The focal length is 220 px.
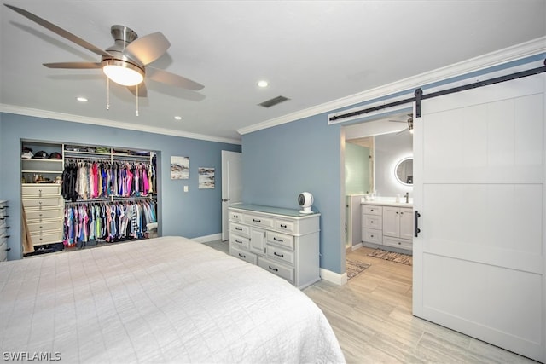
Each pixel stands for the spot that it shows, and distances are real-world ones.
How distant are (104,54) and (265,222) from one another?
242cm

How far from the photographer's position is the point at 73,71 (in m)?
2.05

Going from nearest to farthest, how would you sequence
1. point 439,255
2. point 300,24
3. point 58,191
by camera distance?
point 300,24, point 439,255, point 58,191

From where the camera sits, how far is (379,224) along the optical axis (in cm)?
441

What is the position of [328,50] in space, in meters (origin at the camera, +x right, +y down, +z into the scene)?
(0.44, -1.04, 1.71)

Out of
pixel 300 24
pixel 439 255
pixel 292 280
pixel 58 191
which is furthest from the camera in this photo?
pixel 58 191

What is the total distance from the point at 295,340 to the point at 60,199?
17.2ft

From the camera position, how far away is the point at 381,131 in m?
4.48

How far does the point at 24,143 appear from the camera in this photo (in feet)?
13.1

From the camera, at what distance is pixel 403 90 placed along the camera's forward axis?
2309mm

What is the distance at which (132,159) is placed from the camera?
5000 millimetres

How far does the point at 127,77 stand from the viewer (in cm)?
147

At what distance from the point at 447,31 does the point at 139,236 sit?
5775 mm

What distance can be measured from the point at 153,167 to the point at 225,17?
14.4 ft

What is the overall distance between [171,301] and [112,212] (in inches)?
171

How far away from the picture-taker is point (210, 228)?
5.05 meters

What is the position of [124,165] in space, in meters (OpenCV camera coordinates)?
(-3.24, -0.35, 4.71)

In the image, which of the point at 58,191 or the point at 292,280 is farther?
the point at 58,191

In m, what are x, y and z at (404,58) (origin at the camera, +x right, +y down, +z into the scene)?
(1.12, -1.05, 1.84)

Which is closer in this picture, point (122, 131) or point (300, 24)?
point (300, 24)

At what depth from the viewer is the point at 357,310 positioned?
91.3 inches

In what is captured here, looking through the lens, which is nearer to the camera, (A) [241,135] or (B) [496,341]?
(B) [496,341]

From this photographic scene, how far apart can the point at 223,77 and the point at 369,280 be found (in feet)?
10.4
